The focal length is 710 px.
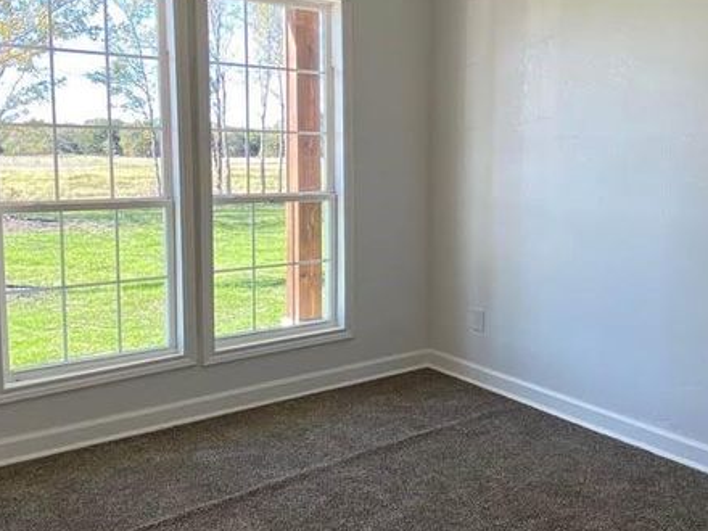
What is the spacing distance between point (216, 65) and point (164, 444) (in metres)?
1.84

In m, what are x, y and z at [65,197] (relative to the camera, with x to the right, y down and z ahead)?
(-1.28, -0.31, 3.25)

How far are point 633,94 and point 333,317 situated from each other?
2030mm

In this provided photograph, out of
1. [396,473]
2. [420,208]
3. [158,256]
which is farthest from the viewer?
[420,208]

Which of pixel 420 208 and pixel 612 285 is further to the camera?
pixel 420 208

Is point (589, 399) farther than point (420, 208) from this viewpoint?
No

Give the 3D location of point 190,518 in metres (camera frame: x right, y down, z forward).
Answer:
(-0.58, 0.91, 2.66)

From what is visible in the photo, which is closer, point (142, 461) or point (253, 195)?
point (142, 461)

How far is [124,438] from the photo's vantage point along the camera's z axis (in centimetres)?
341

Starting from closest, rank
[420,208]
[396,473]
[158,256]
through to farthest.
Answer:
[396,473] → [158,256] → [420,208]

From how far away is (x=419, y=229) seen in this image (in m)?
4.32

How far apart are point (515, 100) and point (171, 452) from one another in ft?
7.91

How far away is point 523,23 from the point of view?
3.57 m

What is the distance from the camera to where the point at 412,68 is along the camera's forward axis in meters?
4.15

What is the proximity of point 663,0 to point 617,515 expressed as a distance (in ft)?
6.92

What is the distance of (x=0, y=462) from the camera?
3155mm

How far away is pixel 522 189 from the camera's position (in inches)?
146

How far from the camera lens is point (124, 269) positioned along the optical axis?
3440 mm

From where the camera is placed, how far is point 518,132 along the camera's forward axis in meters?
3.68

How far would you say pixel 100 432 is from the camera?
3.39 m

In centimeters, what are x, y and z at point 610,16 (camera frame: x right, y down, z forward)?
(118, -114, 313)

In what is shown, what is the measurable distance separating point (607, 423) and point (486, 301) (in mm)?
977

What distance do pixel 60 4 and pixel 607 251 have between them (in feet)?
8.88
